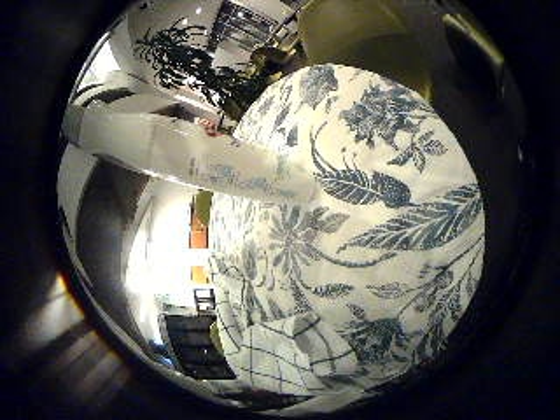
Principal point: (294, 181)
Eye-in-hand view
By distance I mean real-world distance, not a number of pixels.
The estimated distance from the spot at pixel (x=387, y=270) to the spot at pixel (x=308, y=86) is 267 mm.
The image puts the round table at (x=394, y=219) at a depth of 82 mm.
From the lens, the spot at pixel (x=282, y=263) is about 158 mm away.
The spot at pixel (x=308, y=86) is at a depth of 202 mm.
